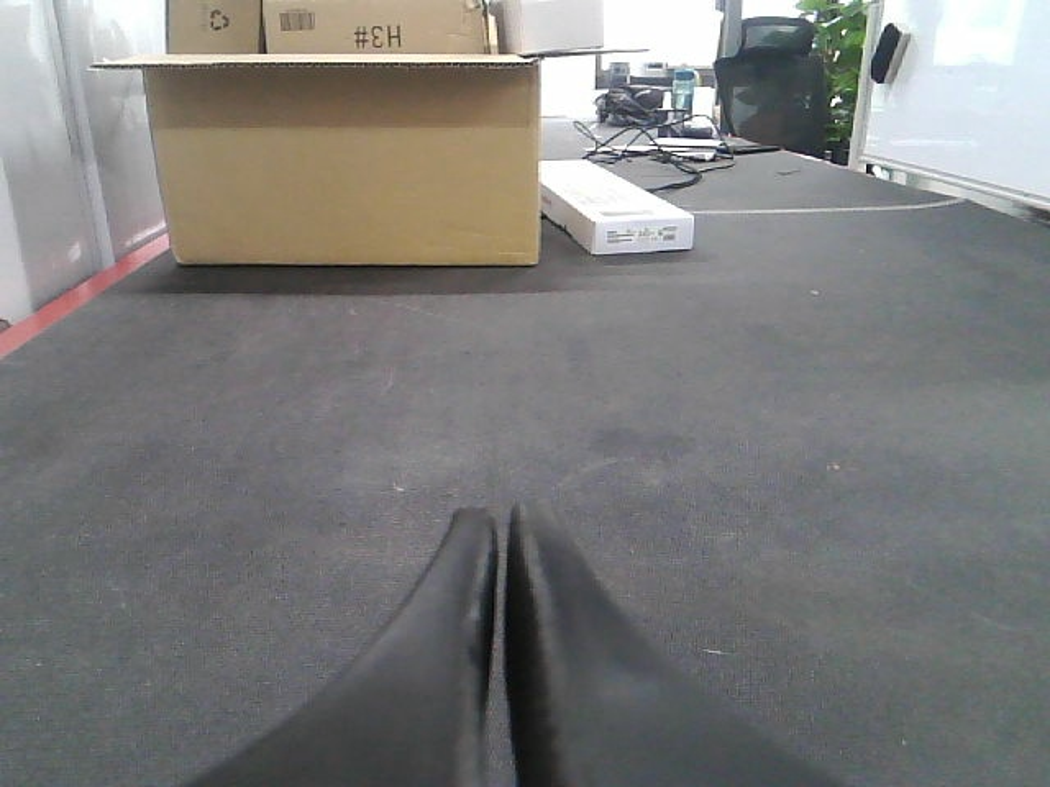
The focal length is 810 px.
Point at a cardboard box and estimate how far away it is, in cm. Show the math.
Pixel: (307, 159)
Endpoints: (156, 159), (537, 159)
Apparent size = 537 - 156 = 381 px
True size ≈ 44.0 cm
Depth = focal length · true size / apparent size = 810 · 44.0 / 381 = 93.5 cm
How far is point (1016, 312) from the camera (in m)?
0.821
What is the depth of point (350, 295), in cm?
89.2
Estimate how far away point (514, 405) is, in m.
0.611
